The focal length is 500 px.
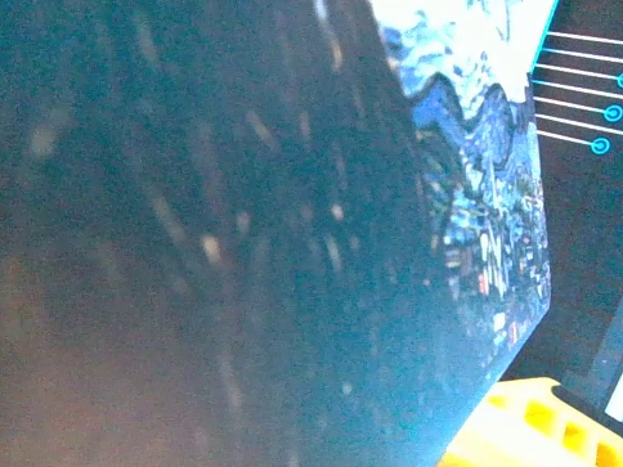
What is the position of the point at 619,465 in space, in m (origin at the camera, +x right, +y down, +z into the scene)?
(0.092, 0.069, 0.148)

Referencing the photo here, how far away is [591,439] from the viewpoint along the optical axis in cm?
14.9

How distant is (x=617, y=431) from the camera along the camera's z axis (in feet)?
0.510

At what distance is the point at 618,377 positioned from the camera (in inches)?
22.20

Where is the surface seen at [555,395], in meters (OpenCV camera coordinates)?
(0.077, 0.052, 0.158)

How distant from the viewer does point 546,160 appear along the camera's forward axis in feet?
1.986

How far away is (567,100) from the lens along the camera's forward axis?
0.595 metres

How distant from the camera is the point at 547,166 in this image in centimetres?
60.4

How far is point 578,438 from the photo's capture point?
150mm

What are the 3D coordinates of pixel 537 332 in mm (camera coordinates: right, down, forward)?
(274, 121, 609)

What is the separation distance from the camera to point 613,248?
22.42 inches

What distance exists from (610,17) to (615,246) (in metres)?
0.256

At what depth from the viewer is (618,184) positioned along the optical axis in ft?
1.863

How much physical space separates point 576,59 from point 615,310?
0.954 feet
